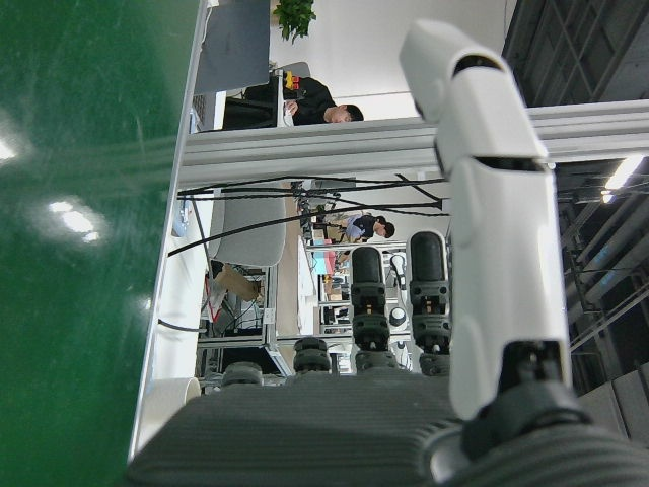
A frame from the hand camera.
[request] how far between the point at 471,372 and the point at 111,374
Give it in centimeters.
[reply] 22.1 cm
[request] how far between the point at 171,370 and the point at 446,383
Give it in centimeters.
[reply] 102.4 cm
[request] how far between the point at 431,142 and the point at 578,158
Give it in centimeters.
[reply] 15.9 cm
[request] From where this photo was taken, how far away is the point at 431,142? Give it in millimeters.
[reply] 494 mm
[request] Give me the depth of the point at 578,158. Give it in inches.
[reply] 19.7 in
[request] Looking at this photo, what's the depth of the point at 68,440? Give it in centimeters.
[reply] 20.9 cm
